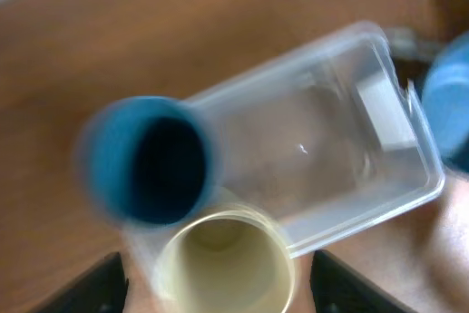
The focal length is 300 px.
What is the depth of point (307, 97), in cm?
39.5
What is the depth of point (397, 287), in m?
0.392
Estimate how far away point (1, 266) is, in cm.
40.7
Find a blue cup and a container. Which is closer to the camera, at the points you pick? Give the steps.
Blue cup: at (146, 156), depth ≈ 27.6 cm
Container: at (316, 124), depth ≈ 39.4 cm
Compare the depths: 27.6 < 39.4
Closer: blue cup
